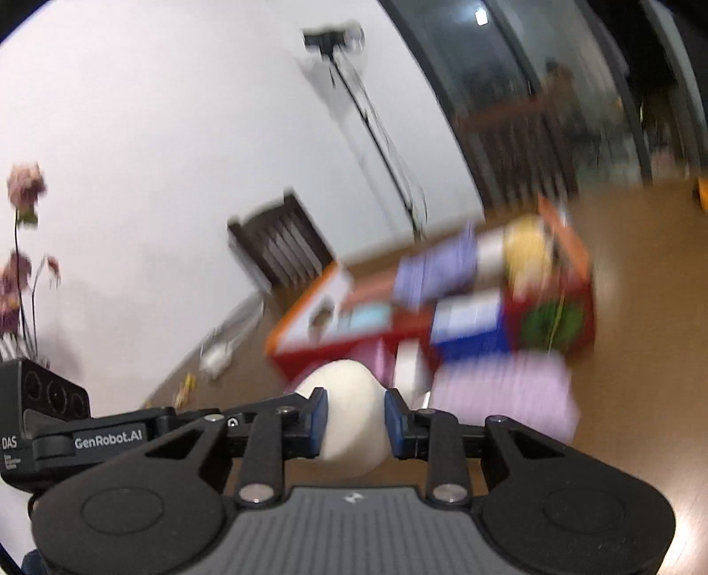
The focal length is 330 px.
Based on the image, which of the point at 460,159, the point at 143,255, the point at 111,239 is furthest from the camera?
the point at 460,159

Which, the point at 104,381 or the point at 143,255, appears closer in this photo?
the point at 104,381

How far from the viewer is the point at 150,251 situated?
2.361ft

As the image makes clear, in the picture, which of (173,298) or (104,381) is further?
(173,298)

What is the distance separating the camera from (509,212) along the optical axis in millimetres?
391

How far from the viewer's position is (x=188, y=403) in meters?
0.514

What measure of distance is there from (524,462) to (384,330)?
0.218m

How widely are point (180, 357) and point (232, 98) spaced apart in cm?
103.2

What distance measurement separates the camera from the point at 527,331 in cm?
23.2

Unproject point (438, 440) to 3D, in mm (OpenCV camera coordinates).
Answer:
(22, 31, 79)

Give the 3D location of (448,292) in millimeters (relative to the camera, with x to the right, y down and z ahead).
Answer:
(115, -33, 391)

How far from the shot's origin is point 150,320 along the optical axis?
0.700 m

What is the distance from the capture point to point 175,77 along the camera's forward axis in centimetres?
80.0

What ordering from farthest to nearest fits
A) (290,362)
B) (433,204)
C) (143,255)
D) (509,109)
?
(433,204) > (509,109) > (143,255) > (290,362)

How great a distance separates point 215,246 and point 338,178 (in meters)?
0.966

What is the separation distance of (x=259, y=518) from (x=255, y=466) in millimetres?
18

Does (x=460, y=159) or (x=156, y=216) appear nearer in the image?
(x=156, y=216)

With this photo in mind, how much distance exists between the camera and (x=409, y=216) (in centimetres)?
178.9

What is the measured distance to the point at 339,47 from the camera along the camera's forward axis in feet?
4.179

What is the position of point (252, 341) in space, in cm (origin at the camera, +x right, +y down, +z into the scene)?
(-19.9, 4.2, 62.4)

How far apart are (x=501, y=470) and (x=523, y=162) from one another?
51.26 inches

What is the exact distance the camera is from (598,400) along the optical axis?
0.183 metres

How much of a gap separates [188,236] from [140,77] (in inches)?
24.36
